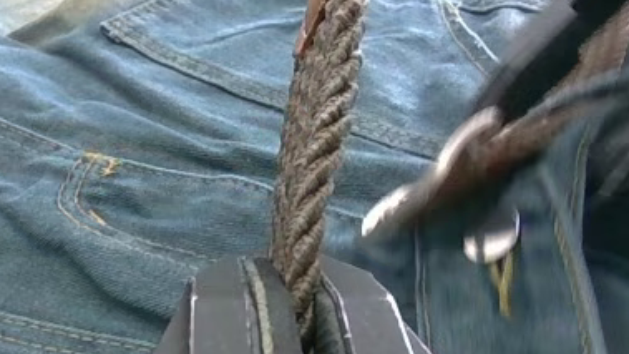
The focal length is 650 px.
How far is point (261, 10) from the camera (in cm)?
36.2
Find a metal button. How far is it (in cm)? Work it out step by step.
Position in the image: (495, 235)
Endpoints: (470, 260), (518, 214)
Span in the image = √((518 - 470)² + (260 - 214)²) = 66 px
Actual span ≈ 1.9 cm
Distance from the camera = focal length × actual span / span in the image = 650 × 1.9 / 66 = 18.7 cm
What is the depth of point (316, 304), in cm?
7.9
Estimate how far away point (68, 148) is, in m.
0.264
